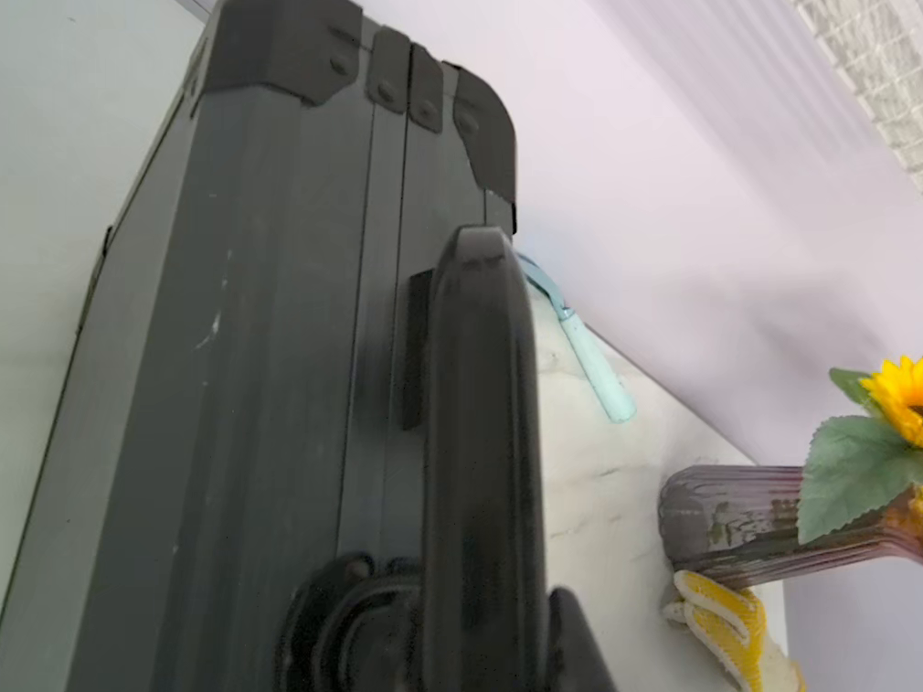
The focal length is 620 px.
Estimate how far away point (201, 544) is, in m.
0.106
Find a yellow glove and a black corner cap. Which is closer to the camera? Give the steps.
Yellow glove: at (721, 614), depth ≈ 52.8 cm
Black corner cap: at (289, 24), depth ≈ 16.2 cm
Comparison: 16.2 < 52.8
Answer: black corner cap
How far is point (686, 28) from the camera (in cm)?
38.9
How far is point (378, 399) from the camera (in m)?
0.136
